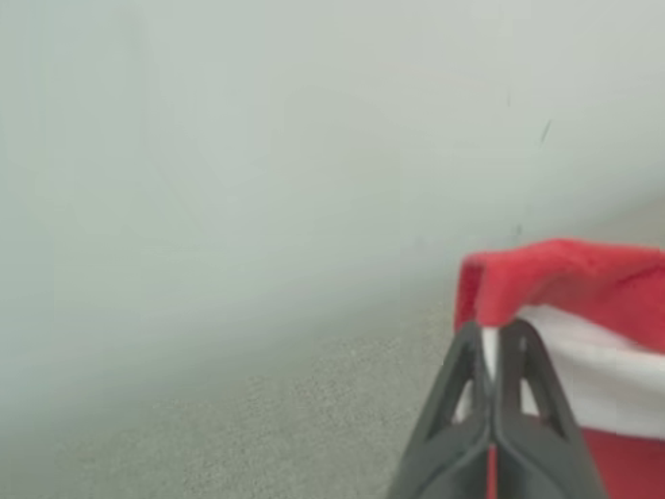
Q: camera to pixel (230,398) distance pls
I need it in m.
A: Seen from the camera, pixel (230,398) lies at a depth of 0.352 m.
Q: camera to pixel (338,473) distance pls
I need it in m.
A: Seen from the camera, pixel (338,473) lies at a depth of 0.291 m.
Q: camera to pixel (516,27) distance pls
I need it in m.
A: Seen from the camera, pixel (516,27) lies at a depth of 0.429 m.
